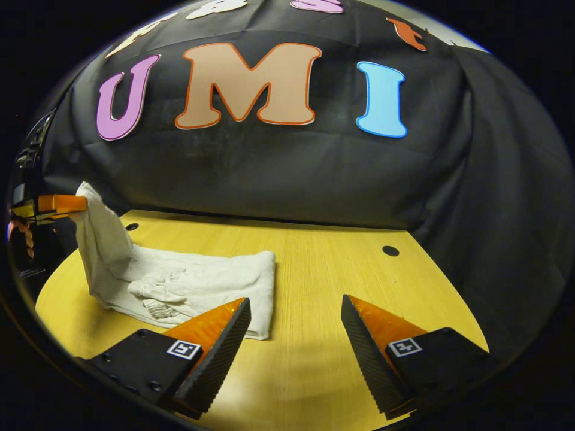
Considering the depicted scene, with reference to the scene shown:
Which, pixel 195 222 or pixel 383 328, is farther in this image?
pixel 195 222

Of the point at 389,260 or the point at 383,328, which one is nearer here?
the point at 383,328

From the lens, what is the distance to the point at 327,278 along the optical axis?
1.410 feet

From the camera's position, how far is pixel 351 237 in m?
0.612

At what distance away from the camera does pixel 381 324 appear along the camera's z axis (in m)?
0.089

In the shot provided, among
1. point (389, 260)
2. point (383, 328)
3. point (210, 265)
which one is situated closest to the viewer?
point (383, 328)

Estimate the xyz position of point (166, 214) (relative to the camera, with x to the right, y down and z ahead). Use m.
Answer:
(-0.506, -0.010, 0.691)

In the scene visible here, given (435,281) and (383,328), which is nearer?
(383,328)

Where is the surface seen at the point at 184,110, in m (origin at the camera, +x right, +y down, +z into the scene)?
(-0.278, -0.320, 0.387)

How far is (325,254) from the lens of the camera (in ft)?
1.707

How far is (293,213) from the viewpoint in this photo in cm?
62.7

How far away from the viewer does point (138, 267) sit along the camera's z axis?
35.3 centimetres

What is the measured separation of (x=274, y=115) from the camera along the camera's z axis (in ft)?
1.496

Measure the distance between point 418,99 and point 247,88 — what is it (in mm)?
529

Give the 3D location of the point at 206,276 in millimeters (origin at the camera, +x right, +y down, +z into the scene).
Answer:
(-152, 126, 317)

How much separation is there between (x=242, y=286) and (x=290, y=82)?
561 millimetres

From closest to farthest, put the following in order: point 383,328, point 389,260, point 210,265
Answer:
point 383,328 → point 210,265 → point 389,260

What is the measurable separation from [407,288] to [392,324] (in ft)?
1.296

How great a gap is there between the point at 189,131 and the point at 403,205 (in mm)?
736

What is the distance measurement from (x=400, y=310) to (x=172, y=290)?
1.479 feet

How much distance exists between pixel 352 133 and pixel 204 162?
445 mm

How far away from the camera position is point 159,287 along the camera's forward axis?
10.04 inches

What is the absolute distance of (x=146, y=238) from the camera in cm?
51.5
